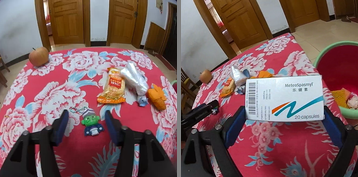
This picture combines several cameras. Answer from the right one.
2 cm of clearance, enough for the white medicine box at (284, 98)?
Options: Yes | No
=> No
Tell me the distance between the camera and the bin at (354, 71).
Options: 31 cm | 47 cm | 20 cm
=> 31 cm
The bin at (354, 71) from the white medicine box at (284, 98), distance?
Options: 25 cm | 49 cm | 35 cm | 69 cm
=> 35 cm
the depth at the white medicine box at (284, 98)?
Options: 16 cm | 6 cm | 10 cm | 25 cm
=> 10 cm
